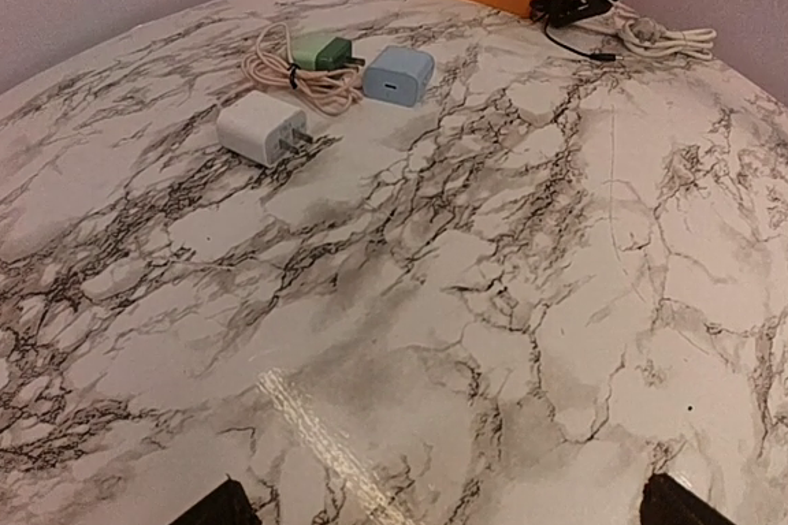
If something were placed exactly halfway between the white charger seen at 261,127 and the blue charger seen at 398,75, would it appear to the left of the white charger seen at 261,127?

no

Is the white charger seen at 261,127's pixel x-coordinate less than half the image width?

yes

